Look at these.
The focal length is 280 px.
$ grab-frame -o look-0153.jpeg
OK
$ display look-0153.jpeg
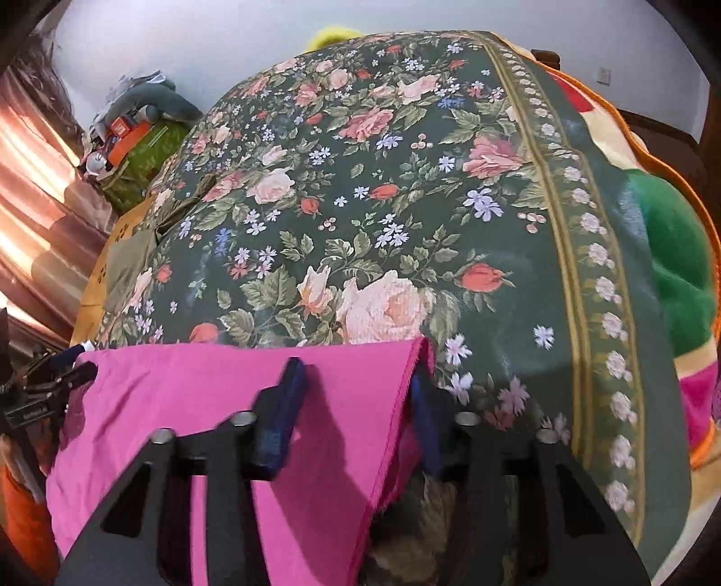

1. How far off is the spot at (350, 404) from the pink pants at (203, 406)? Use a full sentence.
The segment joining the pink pants at (203, 406) and the spot at (350, 404) has a length of 87 millimetres.
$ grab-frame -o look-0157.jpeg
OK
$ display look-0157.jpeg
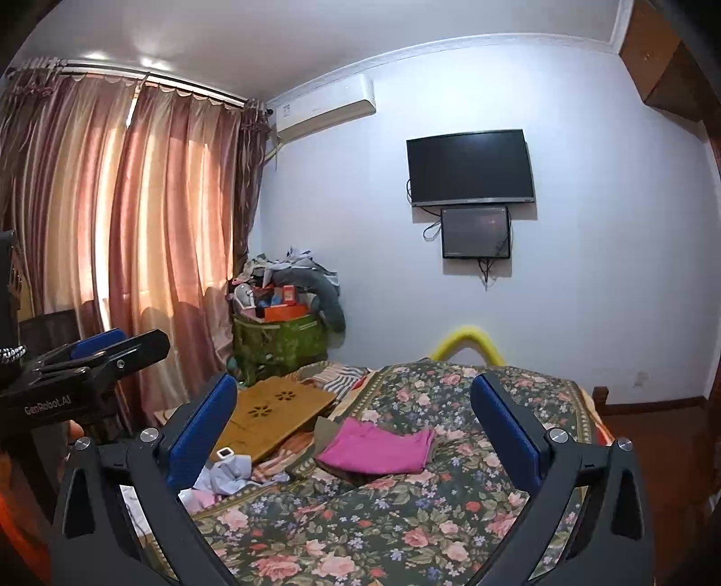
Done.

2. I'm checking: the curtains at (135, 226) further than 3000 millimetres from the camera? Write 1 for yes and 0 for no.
0
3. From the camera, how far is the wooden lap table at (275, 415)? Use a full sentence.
The wooden lap table at (275, 415) appears at a camera distance of 856 millimetres.
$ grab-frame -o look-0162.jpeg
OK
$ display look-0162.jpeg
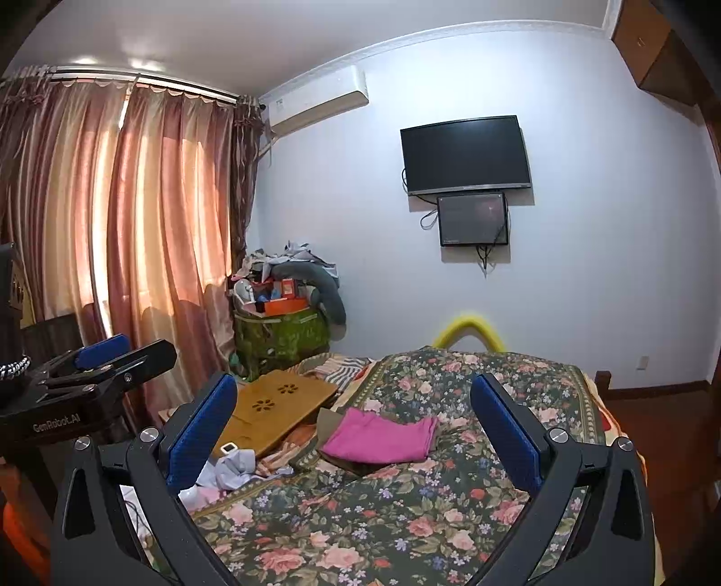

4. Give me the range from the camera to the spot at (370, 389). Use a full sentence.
The camera is separated from the spot at (370, 389) by 872 millimetres.
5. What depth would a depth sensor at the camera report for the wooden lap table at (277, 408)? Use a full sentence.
The depth at the wooden lap table at (277, 408) is 871 millimetres.
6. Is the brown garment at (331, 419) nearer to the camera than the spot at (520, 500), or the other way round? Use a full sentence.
Looking at the spot at (520, 500) and the brown garment at (331, 419), what sits nearer the lens is the spot at (520, 500).
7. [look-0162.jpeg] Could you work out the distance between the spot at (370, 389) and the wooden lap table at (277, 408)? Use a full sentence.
Taking depth into account, the spot at (370, 389) and the wooden lap table at (277, 408) are 321 millimetres apart.
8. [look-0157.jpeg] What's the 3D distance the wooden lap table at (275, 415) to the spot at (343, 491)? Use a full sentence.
The distance separating the wooden lap table at (275, 415) and the spot at (343, 491) is roughly 410 millimetres.
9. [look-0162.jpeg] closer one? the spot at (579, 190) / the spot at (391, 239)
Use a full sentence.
Between the spot at (391, 239) and the spot at (579, 190), the nearer to the camera turns out to be the spot at (579, 190).
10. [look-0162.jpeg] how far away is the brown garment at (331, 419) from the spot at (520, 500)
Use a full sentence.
In the real scene, the spot at (520, 500) and the brown garment at (331, 419) are separated by 515 millimetres, point to point.
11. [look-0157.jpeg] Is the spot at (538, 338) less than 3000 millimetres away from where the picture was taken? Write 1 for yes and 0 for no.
1
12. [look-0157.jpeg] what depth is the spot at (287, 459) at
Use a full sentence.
The depth at the spot at (287, 459) is 685 millimetres.
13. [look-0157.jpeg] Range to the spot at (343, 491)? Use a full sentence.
The distance between the lens and the spot at (343, 491) is 525 millimetres.
